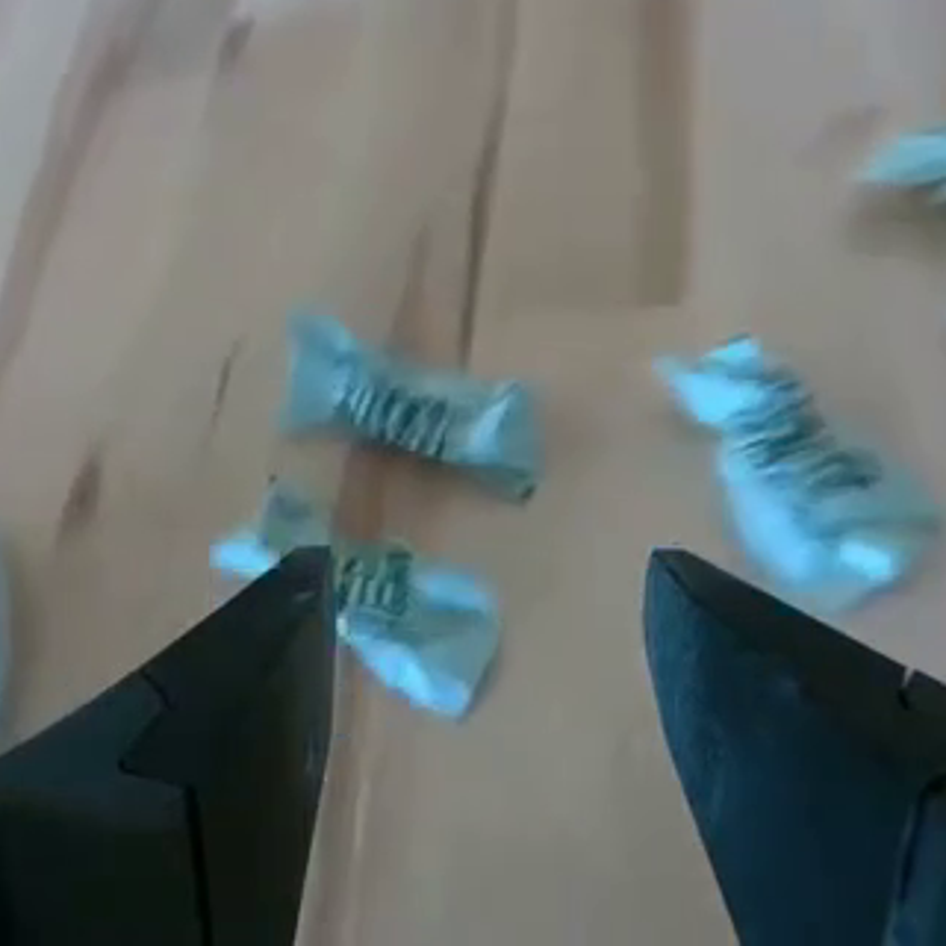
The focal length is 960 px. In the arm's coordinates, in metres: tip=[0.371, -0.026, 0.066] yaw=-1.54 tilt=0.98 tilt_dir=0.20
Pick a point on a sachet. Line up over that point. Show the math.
Sachet: at (396, 602)
Spot straight below the gripper: (557, 740)
Gap right in the image ≈ -0.025 m
Gap up in the image ≈ 0.024 m
Image right, in the arm's axes = (cos(yaw), sin(yaw)) = (cos(-1.54), sin(-1.54)) = (0.031, -1.000)
Image up, in the arm's axes = (-sin(yaw), cos(yaw)) = (1.000, 0.031)
Move = gap right × image right + gap up × image up = -0.025 × (0.031, -1.000) + 0.024 × (1.000, 0.031) = (0.023, 0.026) m
New position = tip + move = (0.371, -0.026) + (0.023, 0.026) = (0.394, 0.000) m
Length of the move = √(0.023² + 0.026²) = 0.035 m
Already lined up (within 0.02 m)? 0.035 ≥ 0.02, so no
